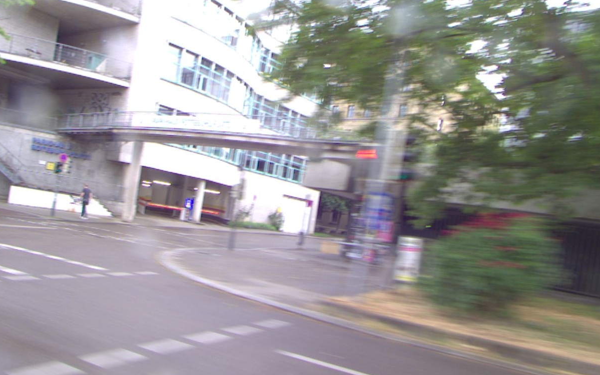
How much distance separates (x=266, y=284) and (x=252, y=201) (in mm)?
35578

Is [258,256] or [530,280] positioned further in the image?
[258,256]

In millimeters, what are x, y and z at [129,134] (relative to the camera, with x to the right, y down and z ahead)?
(-9902, -2956, 28269)

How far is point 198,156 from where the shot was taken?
37.0 m

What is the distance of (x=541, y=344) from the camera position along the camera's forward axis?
7.24 m

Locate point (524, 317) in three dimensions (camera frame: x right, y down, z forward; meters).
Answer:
(4.39, 2.46, 9.90)

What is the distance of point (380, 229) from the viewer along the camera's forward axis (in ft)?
27.7

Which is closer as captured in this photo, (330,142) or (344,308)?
(344,308)

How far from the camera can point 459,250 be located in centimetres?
870

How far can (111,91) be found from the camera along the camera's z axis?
3389 centimetres

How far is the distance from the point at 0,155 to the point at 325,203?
35761 millimetres

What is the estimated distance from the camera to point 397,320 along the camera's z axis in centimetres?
759

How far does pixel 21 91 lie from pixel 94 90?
9.23m

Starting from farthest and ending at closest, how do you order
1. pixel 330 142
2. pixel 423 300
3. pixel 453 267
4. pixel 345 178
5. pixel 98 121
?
pixel 98 121 > pixel 345 178 > pixel 330 142 > pixel 423 300 > pixel 453 267

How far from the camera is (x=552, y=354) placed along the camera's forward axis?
262 inches

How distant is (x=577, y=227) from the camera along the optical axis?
21965 millimetres

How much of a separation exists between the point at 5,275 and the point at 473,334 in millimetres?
7568

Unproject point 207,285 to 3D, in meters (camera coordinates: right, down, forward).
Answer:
(-1.84, 1.87, 9.63)

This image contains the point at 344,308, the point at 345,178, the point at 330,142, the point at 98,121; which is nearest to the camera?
the point at 344,308

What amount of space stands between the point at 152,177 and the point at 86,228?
92.6 feet

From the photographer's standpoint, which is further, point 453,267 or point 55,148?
point 55,148

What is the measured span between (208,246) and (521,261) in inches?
604

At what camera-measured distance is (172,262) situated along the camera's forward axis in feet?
41.9
